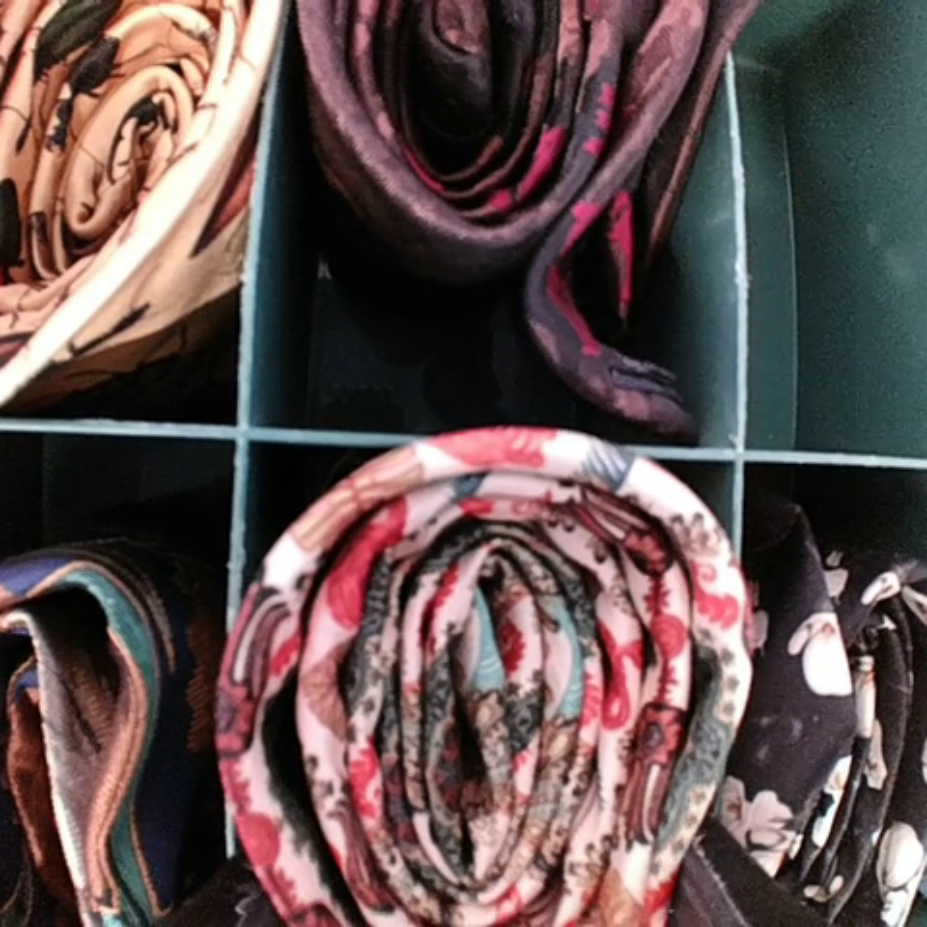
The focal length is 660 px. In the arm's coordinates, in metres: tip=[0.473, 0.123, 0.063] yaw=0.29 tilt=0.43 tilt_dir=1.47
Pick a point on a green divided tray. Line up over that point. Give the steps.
Green divided tray: pixel (895, 143)
Where the gripper would land: (487, 811)
Gap right in the image ≈ 0.093 m
Gap up in the image ≈ 0.120 m
Image right, in the arm's axes = (cos(yaw), sin(yaw)) = (cos(0.29), sin(0.29)) = (0.958, 0.286)
Image up, in the arm's axes = (-sin(yaw), cos(yaw)) = (-0.286, 0.958)
Move = gap right · image right + gap up · image up = 0.093 · (0.958, 0.286) + 0.120 · (-0.286, 0.958) = (0.055, 0.142) m
Goal = tip + move = (0.473, 0.123) + (0.055, 0.142) = (0.528, 0.265) m
Distance to move = √(0.055² + 0.142²) = 0.152 m
Lined up before the move (within 0.02 m)? 0.152 ≥ 0.02, so no
